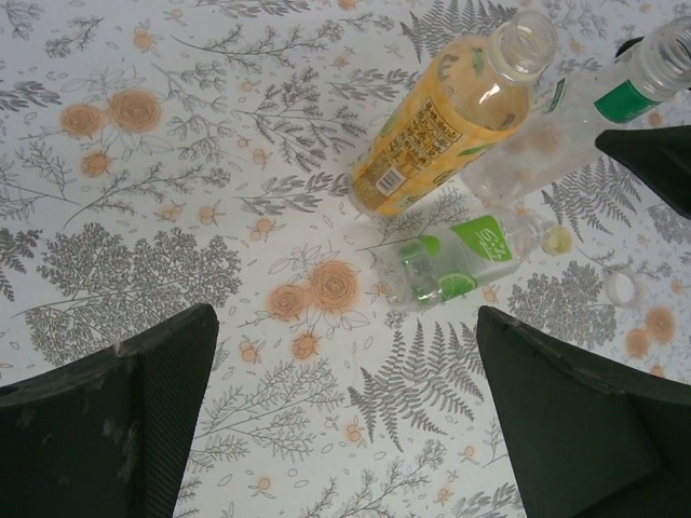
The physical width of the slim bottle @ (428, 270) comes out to 5.3 centimeters.
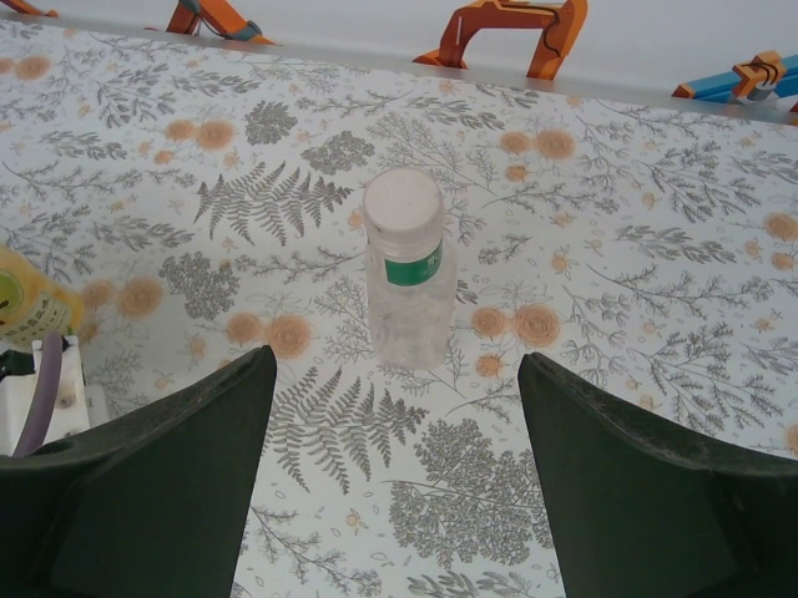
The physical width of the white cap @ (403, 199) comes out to 4.0 centimeters.
